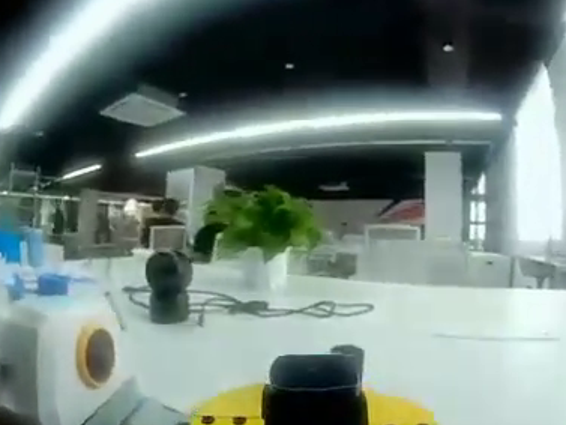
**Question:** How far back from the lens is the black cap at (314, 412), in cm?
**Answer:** 8.3 cm

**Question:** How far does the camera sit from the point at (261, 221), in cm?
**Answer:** 89.0 cm

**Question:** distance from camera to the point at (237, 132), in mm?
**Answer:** 4197 mm

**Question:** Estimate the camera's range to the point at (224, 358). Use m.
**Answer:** 0.404 m

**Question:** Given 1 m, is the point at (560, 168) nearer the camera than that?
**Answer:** No

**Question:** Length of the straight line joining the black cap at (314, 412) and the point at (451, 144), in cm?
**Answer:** 496.0 cm

